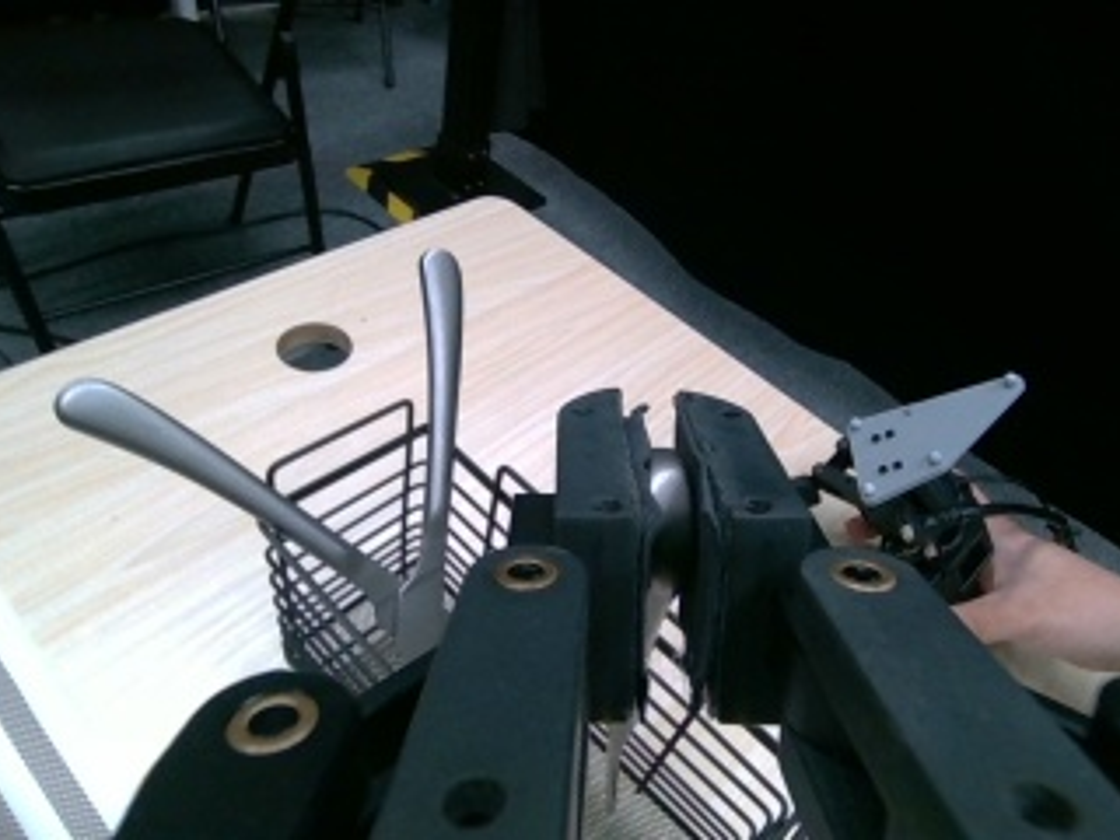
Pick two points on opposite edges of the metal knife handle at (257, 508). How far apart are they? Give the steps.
Actual size ≈ 13.3 cm
Edge pixels: (67, 388), (398, 597)
Apparent size = √((398 − 67)² + (597 − 388)²) = 391 px
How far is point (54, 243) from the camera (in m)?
1.456
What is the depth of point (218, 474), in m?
0.255
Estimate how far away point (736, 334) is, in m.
1.455
